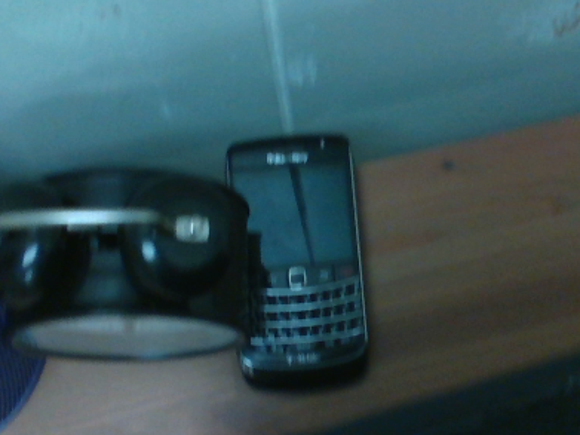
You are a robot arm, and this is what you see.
For this image, is the camera closer to point (9, 33) or not, when compared with the black keypad phone at (298, 262)? Write 1 for yes and 0 for no.
1
distance camera point (554, 36)
Roughly is fine.
37 cm
what's the real distance the black alarm clock at (110, 262) to the black keypad phone at (298, 262)
Roughly is fine.
10 cm
What distance is point (511, 195) from the camera at? Roughly is fine.
38 cm
Range to point (264, 259)? Roughly is fine.
37 cm
Depth estimate for the black alarm clock at (110, 262), please. Roughly is fine.
29 cm
Which has more distance from the camera: point (92, 69) or point (361, 193)?
point (361, 193)
